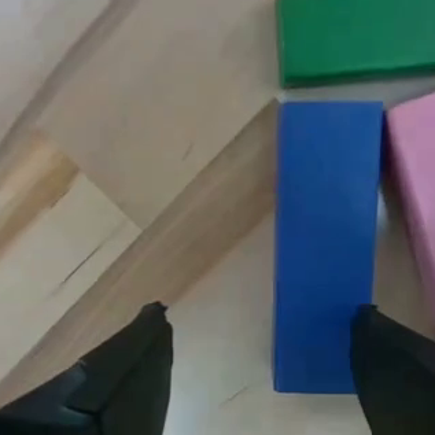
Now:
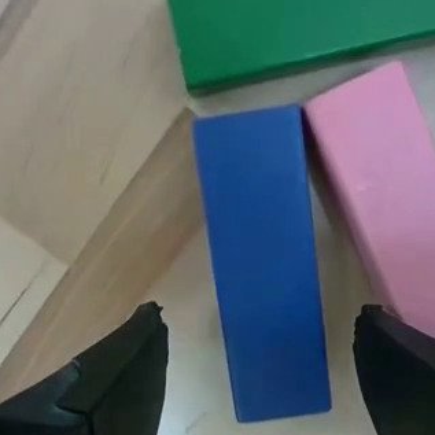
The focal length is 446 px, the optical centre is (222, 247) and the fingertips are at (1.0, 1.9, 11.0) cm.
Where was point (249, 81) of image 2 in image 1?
[338, 82]
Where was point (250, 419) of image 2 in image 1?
[288, 390]
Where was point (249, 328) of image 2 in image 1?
[298, 310]
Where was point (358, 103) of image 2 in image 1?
out of view
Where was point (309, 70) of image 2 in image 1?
[396, 79]
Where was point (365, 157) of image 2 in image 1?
out of view
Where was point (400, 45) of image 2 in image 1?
out of view
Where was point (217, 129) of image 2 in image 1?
[304, 113]
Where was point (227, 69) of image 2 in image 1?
[321, 67]
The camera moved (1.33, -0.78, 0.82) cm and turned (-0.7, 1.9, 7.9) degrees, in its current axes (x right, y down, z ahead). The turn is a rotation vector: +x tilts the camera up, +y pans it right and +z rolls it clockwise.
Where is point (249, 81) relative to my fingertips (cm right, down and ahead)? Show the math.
Same point in image 1: (338, 82)
Lens distortion: small
Corrected for the turn = (338, 82) rotated by (0.7, -1.9, -7.9) degrees = (299, 64)
Disparity in x = 299 − 249 = 50 px
Pixels from centre = 299 − 222 = 77 px
Depth = (focal length × move right − pixels from centre × move ahead) / disparity = (446 × 1.33 − 77 × 0.82) / 50 = (593.18 − 63.14) / 50 = 530.04 / 50 = 10.6 cm
Right of the camera = (x − centre x) × depth / focal length = (249 − 222) × 10.6 / 446 = 0.6 cm
Down from the camera = (y − centre y) × depth / focal length = (81 − 247) × 10.6 / 446 = -3.9 cm
From the fingertips = (right, down, depth) − fingertips = (0.6, -3.9, 10.6) − (1.0, 1.9, 11.0) = (-0.4, -5.8, -0.4) cm
Between the fingers? no
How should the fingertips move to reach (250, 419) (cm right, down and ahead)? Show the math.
Same point in image 1: (288, 390)
Lens distortion: small
Corrected for the turn = (288, 390) rotated by (0.7, -1.9, -7.9) degrees = (291, 374)
Disparity in y = 374 − 419 = -45 px
Pixels from centre = 374 − 247 = 127 px
Depth = (focal length × move down − pixels from centre × move ahead) / disparity = (446 × (-0.78) − 127 × 0.82) / (-45) = (-347.88 − 104.14) / (-45) = -452.02 / (-45) = 10.0 cm
Right of the camera = (x − centre x) × depth / focal length = (250 − 222) × 10.0 / 446 = 0.6 cm
Down from the camera = (y − centre y) × depth / focal length = (419 − 247) × 10.0 / 446 = 3.9 cm
From the fingertips = (right, down, depth) − fingertips = (0.6, 3.9, 10.0) − (1.0, 1.9, 11.0) = (-0.4, 2.0, -1.0) cm
Between the fingers? maybe
